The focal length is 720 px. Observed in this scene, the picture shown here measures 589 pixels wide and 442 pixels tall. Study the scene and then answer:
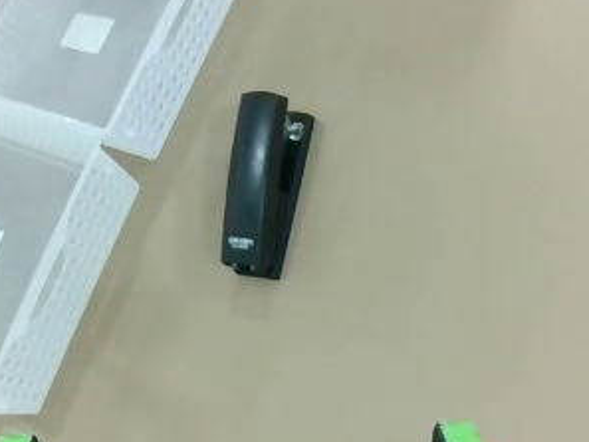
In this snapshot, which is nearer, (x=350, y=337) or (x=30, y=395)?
(x=350, y=337)

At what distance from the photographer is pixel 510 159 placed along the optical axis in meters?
0.445

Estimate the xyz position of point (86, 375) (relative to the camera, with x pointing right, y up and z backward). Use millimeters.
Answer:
(-151, -113, -503)

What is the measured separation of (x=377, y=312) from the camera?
0.444 meters

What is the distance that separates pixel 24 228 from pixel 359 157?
0.282m

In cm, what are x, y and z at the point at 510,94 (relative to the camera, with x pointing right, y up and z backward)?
(14.3, 8.3, -45.9)

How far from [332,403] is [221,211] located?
158 mm

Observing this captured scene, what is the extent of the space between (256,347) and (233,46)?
23.5cm

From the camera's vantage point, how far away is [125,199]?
1.725 feet

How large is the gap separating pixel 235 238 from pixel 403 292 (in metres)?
0.110

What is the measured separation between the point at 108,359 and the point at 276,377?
13.1 centimetres

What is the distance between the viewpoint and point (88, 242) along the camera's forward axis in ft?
1.631

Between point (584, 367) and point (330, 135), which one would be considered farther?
point (330, 135)

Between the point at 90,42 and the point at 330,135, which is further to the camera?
the point at 90,42

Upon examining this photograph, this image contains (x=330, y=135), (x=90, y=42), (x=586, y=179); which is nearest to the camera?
(x=586, y=179)

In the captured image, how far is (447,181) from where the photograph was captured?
455 mm

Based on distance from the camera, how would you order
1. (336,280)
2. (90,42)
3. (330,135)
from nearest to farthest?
(336,280)
(330,135)
(90,42)

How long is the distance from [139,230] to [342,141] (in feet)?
0.535

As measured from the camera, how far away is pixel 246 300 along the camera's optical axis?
47.8cm

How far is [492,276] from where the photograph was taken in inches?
16.80

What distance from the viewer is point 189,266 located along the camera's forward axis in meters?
0.502

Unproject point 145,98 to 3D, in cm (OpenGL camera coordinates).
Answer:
(-10.4, 8.7, -49.8)

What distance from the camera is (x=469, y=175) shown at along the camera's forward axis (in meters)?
0.451
